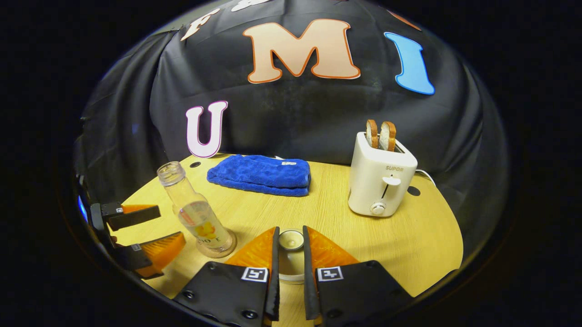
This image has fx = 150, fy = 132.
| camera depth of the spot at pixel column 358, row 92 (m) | 0.388 |
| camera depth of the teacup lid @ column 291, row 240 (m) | 0.131 |
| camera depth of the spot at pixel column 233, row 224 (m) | 0.296 |
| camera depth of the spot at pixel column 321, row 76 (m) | 0.391 |
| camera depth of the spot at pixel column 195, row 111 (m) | 0.594 |
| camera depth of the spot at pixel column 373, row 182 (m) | 0.252 |
